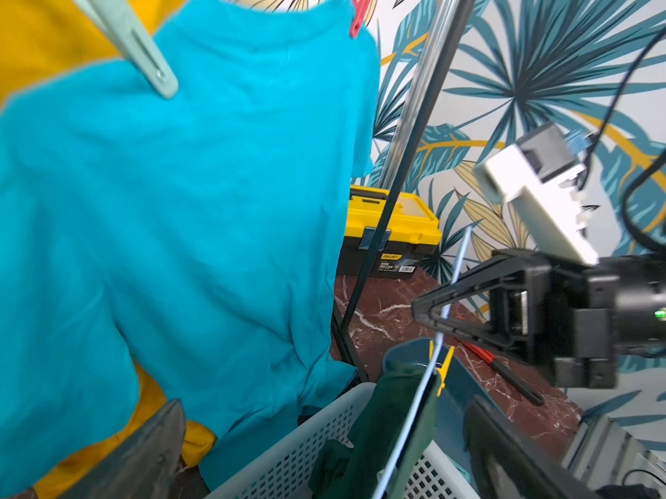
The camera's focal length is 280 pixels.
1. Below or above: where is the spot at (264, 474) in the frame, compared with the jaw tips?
Below.
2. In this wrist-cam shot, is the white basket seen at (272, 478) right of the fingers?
No.
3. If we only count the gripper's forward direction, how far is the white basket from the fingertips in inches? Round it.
About 4 inches.
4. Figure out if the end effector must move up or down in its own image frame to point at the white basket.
Down.
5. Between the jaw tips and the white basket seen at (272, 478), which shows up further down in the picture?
The white basket seen at (272, 478).
